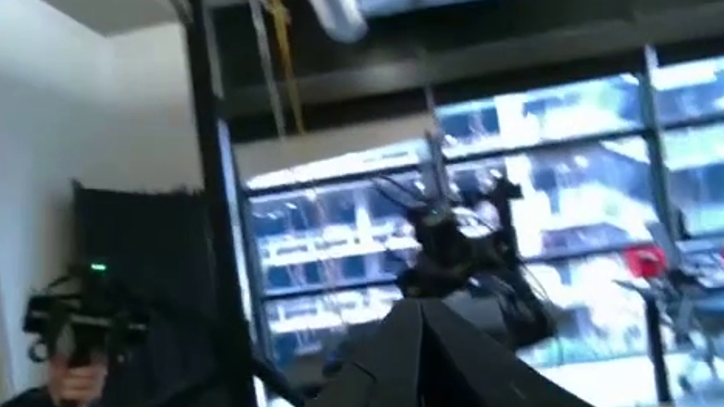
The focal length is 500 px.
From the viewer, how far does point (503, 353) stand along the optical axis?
0.076m

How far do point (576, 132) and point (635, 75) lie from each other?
0.568 metres

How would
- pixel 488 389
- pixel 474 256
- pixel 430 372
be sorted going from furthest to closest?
1. pixel 474 256
2. pixel 430 372
3. pixel 488 389

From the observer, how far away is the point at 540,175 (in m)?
3.667

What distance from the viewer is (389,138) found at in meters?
3.742

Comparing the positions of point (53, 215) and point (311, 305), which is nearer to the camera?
point (53, 215)

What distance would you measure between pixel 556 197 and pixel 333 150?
5.489 feet

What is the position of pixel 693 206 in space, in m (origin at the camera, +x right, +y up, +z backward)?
(2.346, -0.021, -3.474)

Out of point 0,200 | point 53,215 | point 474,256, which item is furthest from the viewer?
point 53,215

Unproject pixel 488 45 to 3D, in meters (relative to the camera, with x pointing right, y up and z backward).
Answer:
(0.883, 1.098, -3.557)

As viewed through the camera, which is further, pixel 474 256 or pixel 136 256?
pixel 136 256

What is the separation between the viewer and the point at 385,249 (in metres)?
3.721

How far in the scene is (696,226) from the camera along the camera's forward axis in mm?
3462

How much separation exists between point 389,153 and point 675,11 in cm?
214.1

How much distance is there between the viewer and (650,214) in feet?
11.743

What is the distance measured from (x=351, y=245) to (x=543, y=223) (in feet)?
4.665

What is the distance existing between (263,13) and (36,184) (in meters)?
1.900

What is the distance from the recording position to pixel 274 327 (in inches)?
148.13

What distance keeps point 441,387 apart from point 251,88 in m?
3.824

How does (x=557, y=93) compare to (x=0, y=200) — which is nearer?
(x=0, y=200)

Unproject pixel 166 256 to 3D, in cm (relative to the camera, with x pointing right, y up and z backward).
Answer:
(-124.5, -33.8, -320.8)

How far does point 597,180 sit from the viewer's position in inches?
142.85

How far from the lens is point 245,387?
0.827 m
